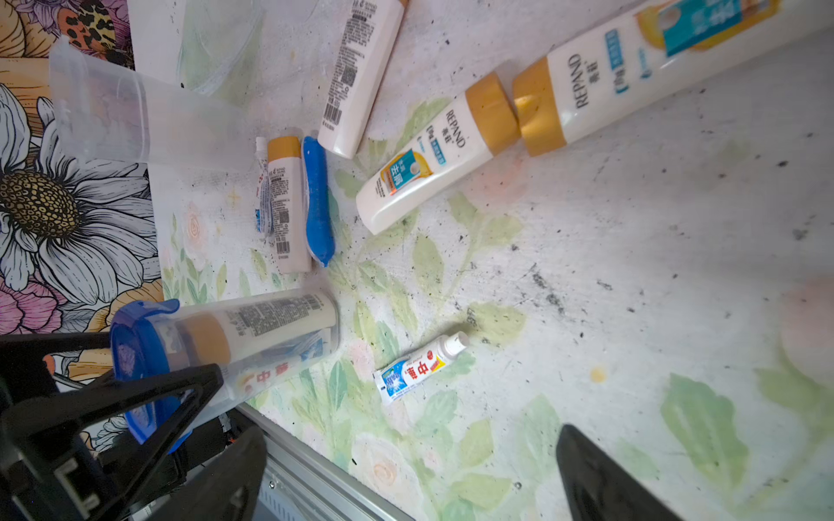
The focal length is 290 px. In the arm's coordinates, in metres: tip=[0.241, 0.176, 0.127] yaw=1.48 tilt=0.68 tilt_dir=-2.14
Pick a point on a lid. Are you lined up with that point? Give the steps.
Lid: at (488, 102)
Where the gripper would land if lowered straight down: (516, 329)
Gap right in the picture ≈ -0.017 m
Gap up in the picture ≈ 0.126 m
Picture right, in the arm's axes = (cos(yaw), sin(yaw)) = (cos(1.48), sin(1.48)) = (0.091, 0.996)
Picture up, in the arm's axes = (-sin(yaw), cos(yaw)) = (-0.996, 0.091)
Move = gap right × picture right + gap up × picture up = -0.017 × (0.091, 0.996) + 0.126 × (-0.996, 0.091) = (-0.127, -0.005) m
Goal = tip + move = (0.241, 0.176) + (-0.127, -0.005) = (0.114, 0.171) m
Length of the move = √((-0.127)² + (-0.005)²) = 0.127 m
Lined up (within 0.02 m)? 0.127 ≥ 0.02, so no
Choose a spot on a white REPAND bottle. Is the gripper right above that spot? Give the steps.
White REPAND bottle: at (372, 26)
Where the gripper would land if lowered straight down: (516, 329)
Gap right in the picture ≈ -0.100 m
Gap up in the picture ≈ 0.184 m
Picture right, in the arm's axes = (cos(yaw), sin(yaw)) = (cos(1.48), sin(1.48)) = (0.091, 0.996)
Picture up, in the arm's axes = (-sin(yaw), cos(yaw)) = (-0.996, 0.091)
Move = gap right × picture right + gap up × picture up = -0.100 × (0.091, 0.996) + 0.184 × (-0.996, 0.091) = (-0.192, -0.083) m
Goal = tip + move = (0.241, 0.176) + (-0.192, -0.083) = (0.049, 0.093) m
Length of the move = √((-0.192)² + (-0.083)²) = 0.209 m
Lined up (within 0.02 m)? 0.209 ≥ 0.02, so no
